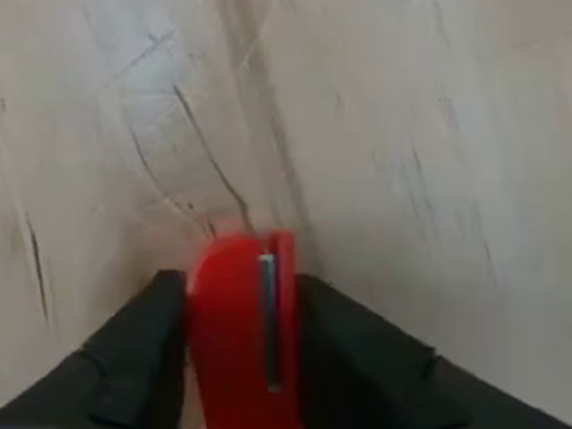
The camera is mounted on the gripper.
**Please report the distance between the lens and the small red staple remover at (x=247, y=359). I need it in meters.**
0.097 m.

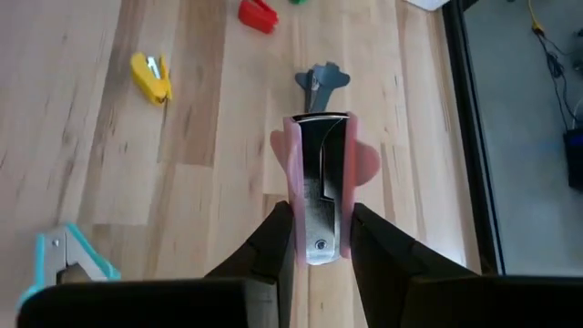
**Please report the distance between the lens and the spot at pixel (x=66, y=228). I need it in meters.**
0.192 m.

